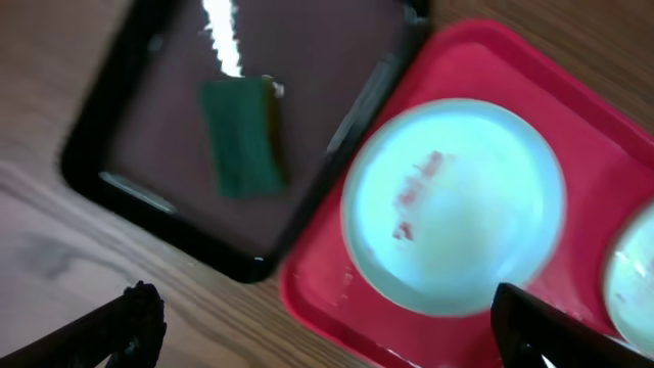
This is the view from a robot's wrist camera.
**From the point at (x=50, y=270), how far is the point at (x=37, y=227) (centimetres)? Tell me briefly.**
Just about 4.2cm.

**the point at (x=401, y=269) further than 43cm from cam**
no

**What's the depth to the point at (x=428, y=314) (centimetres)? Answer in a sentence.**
Its depth is about 29.8cm.

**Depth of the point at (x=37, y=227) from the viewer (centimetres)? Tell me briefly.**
Close to 29.7cm.

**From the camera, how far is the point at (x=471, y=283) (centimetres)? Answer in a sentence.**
Its depth is about 30.6cm.

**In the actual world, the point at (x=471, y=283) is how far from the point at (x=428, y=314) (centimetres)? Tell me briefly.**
Approximately 5.0cm.

